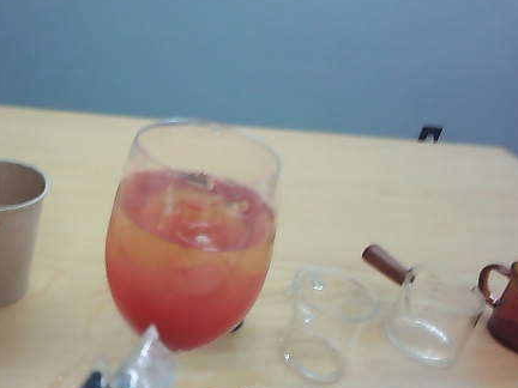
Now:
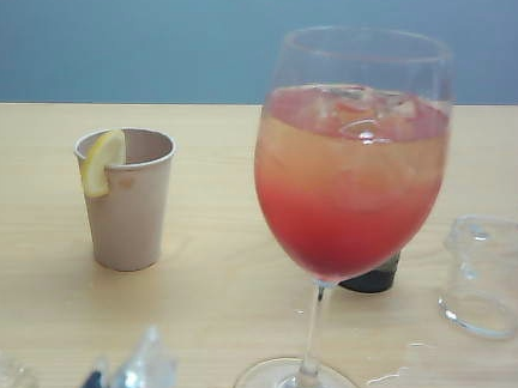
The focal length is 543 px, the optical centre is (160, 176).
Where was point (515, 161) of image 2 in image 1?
[364, 200]
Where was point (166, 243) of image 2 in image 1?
[34, 277]
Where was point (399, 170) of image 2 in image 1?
[227, 271]
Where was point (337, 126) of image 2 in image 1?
[177, 227]
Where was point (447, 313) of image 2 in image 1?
[285, 355]
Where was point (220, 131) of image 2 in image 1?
[104, 151]
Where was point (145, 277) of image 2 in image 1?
[9, 314]
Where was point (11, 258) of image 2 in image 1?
out of view
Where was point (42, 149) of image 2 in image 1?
out of view
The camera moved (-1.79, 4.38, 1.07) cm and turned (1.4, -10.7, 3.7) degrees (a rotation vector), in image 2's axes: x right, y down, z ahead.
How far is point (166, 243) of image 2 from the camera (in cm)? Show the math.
Match in image 1: (34, 277)
Lens distortion: small
Corrected for the turn = (34, 277) rotated by (-1.4, 10.7, -3.7) degrees = (144, 293)
Disparity in y = 293 - 243 = 50 px
Pixels from centre = 293 - 176 = 117 px
Depth = (focal length * move down - pixels from centre * move ahead) / disparity = (543 * 4.38 - 117 * 1.07) / 50 = (2378.34 - 125.19) / 50 = 2253.15 / 50 = 45.1 cm
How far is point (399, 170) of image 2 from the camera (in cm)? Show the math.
Match in image 1: (227, 271)
Lens distortion: small
Corrected for the turn = (227, 271) rotated by (-1.4, 10.7, -3.7) degrees = (341, 281)
Disparity in y = 281 - 170 = 111 px
Pixels from centre = 281 - 176 = 105 px
Depth = (focal length * move down - pixels from centre * move ahead) / disparity = (543 * 4.38 - 105 * 1.07) / 111 = (2378.34 - 112.35) / 111 = 2265.99 / 111 = 20.4 cm
